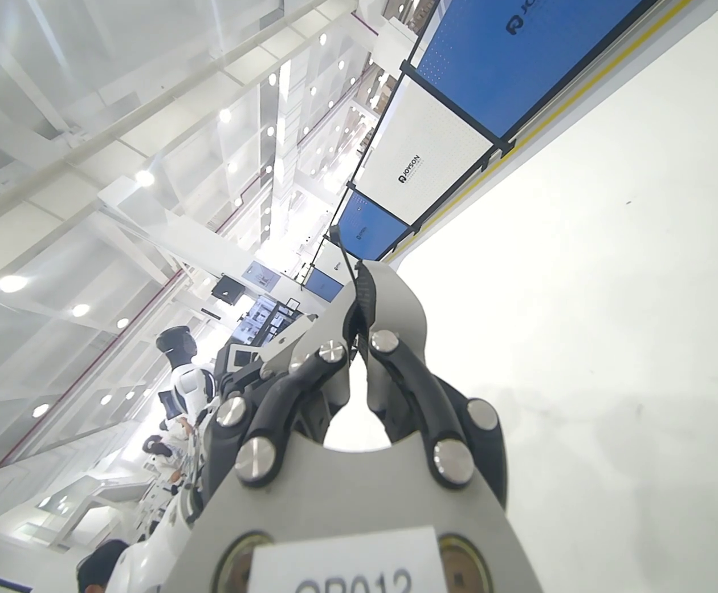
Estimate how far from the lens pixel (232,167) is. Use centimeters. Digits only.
570.6
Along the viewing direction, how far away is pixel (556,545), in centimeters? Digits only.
14.9
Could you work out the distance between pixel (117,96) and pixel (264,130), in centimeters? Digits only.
281.0
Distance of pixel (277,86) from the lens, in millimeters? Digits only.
5456
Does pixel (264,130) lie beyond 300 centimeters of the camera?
yep
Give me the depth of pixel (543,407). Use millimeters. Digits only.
195
